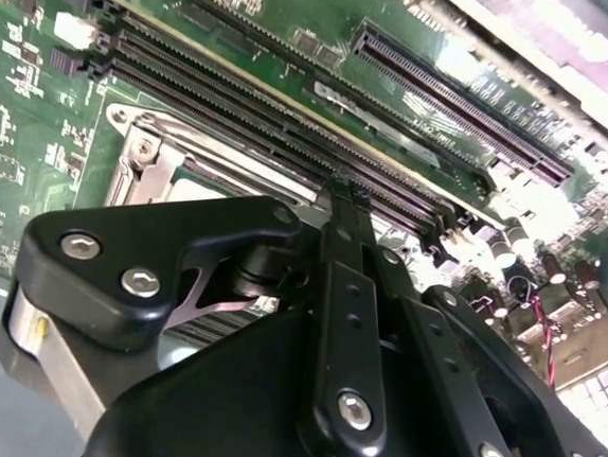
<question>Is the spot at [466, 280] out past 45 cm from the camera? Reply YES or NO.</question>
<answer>NO</answer>
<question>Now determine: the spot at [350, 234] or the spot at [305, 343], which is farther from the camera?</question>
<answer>The spot at [350, 234]</answer>
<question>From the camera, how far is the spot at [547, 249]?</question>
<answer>17.8 cm</answer>
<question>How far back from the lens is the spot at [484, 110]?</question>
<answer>13.3 cm</answer>
